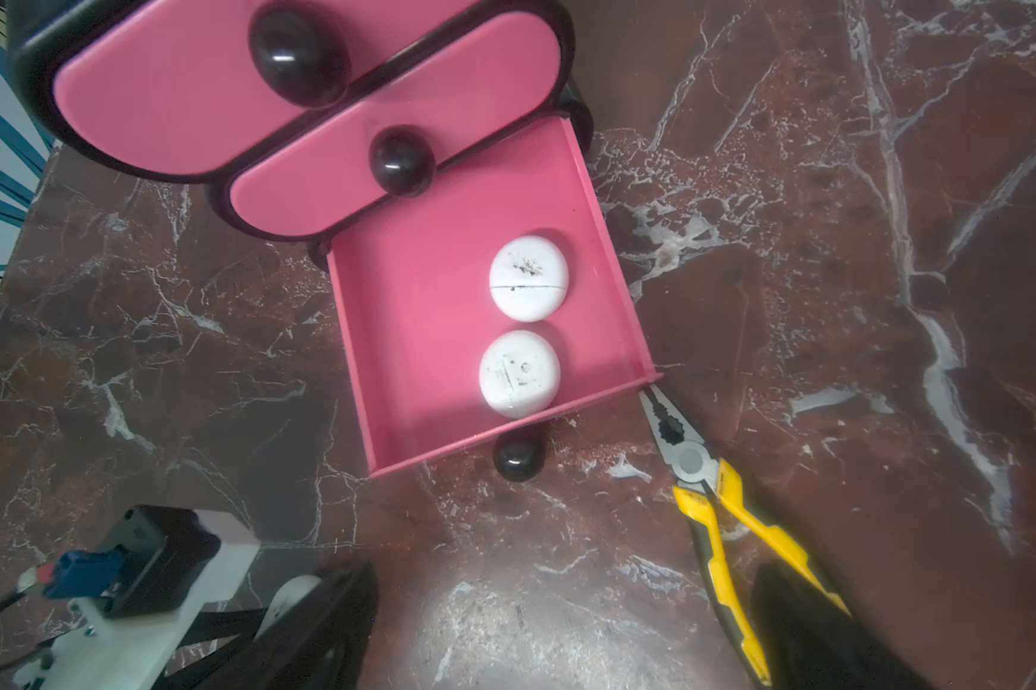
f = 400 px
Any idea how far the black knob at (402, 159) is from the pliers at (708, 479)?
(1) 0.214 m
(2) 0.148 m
(1)

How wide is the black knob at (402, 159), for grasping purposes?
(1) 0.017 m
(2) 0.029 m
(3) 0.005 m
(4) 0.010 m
(2)

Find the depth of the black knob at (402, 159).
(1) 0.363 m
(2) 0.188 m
(2)

